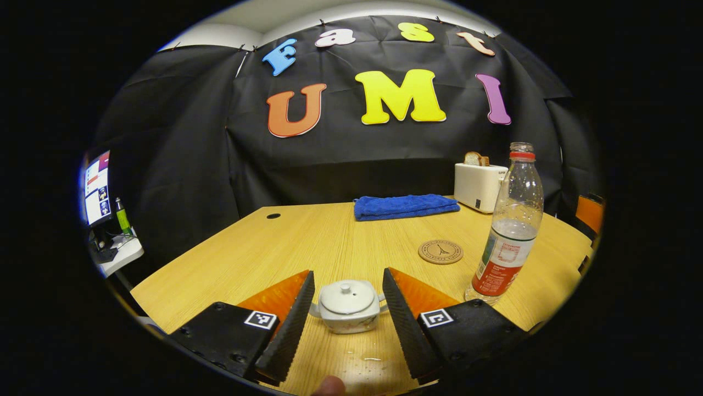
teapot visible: true
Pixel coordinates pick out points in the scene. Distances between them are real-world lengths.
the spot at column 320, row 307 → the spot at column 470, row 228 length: 0.40 m
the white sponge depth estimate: not in view
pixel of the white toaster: column 476, row 185
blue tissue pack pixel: not in view
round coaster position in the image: column 440, row 252
